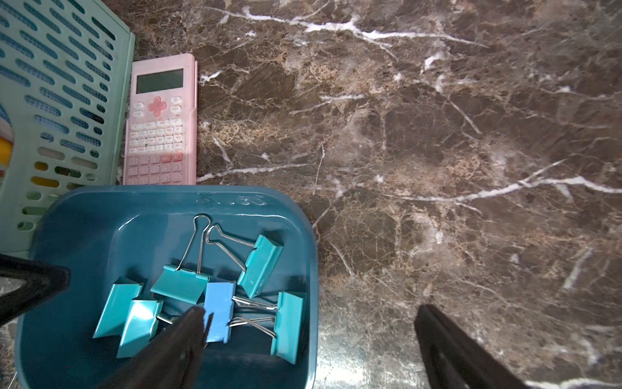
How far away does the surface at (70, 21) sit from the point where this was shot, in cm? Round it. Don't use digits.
Twenty-one centimetres.

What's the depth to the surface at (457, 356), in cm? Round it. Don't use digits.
Seven centimetres.

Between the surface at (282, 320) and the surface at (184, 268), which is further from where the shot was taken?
The surface at (184, 268).

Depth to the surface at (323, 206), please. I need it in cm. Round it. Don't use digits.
Twenty-three centimetres.

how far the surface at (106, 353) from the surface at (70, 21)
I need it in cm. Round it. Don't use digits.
Thirty-one centimetres.

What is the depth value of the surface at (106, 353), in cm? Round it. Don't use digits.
Twenty-two centimetres.

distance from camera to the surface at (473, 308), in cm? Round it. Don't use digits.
Twenty centimetres.

